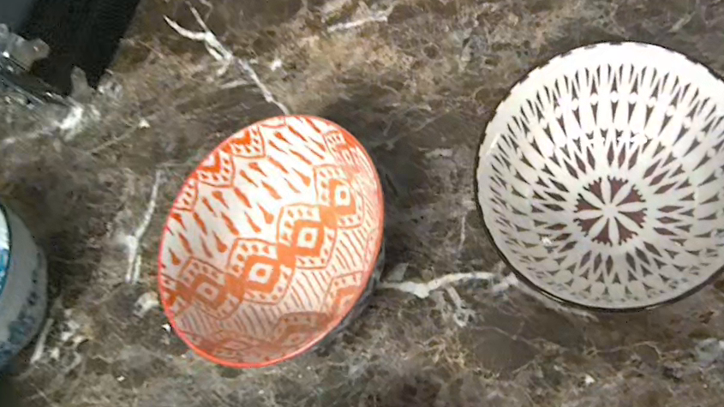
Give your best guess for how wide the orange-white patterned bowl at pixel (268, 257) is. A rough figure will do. 5 in
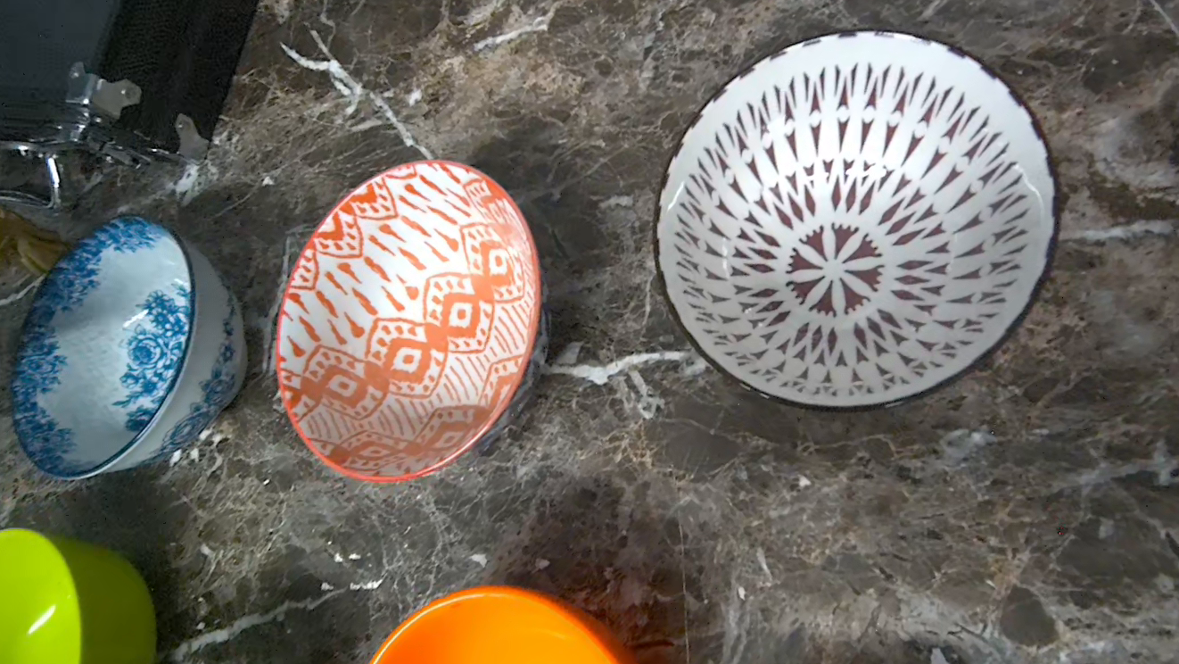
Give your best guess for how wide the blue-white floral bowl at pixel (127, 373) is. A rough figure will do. 5 in
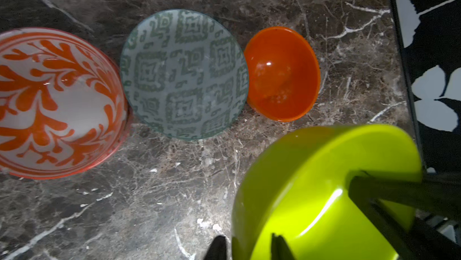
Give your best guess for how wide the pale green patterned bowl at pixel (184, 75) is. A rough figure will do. 5 in
